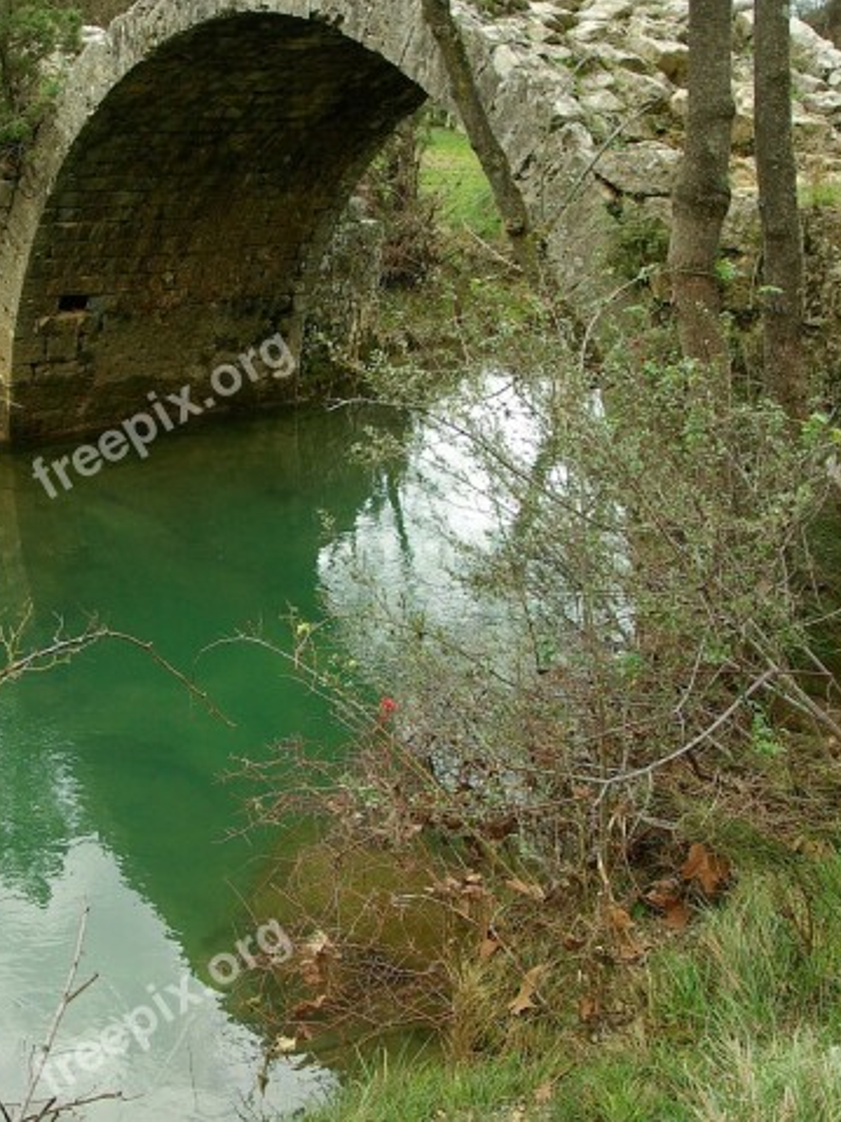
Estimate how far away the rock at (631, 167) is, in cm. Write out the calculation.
Edge pixels: (593, 170), (679, 170)
True size ~ 31.5 cm
Apparent size = 679 - 593 = 86 px
Focal length ~ 1380 px
Distance = focal length * true size / apparent size = 1380 * 31.5 / 86 = 505.5 cm
